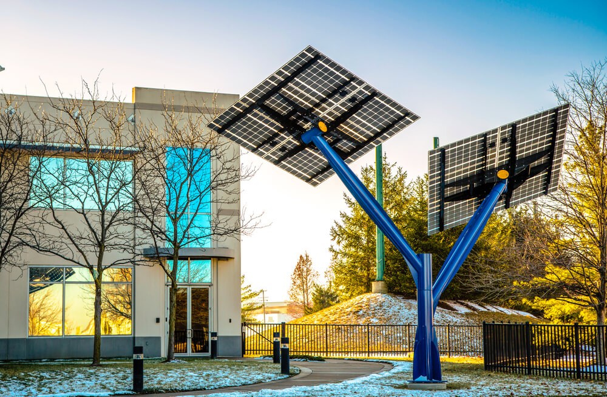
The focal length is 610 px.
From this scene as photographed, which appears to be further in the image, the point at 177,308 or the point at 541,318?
the point at 541,318

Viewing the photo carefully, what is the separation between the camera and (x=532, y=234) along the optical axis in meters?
20.0

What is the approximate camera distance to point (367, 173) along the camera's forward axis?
50.5 meters

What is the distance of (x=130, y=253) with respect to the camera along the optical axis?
22.0 m

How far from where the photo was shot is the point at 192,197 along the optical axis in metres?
24.1

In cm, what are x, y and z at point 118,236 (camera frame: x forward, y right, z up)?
(2350, -716, -147)

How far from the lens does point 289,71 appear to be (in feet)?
47.9

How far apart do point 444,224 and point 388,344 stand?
15.7m

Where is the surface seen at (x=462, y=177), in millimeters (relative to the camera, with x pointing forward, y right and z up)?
(15812, 4140, 546)

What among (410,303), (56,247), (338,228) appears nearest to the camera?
(56,247)

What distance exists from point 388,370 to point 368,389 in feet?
16.9

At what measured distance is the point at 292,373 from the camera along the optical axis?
1659 cm

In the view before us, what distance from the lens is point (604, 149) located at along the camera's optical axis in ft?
60.9

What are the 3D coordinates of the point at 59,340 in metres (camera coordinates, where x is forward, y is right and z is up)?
(22.67, -9.14, -5.32)

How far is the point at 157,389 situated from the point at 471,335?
2106cm

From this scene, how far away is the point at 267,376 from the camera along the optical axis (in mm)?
15383

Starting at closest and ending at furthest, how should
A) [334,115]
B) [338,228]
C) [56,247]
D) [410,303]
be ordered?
[334,115]
[56,247]
[410,303]
[338,228]

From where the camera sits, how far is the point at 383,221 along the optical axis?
1375 centimetres

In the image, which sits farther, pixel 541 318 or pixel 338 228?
pixel 338 228

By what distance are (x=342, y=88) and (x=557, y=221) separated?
353 inches

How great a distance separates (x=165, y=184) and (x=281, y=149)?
20.8 feet

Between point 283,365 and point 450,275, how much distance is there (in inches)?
213

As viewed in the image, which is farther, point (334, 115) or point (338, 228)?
point (338, 228)
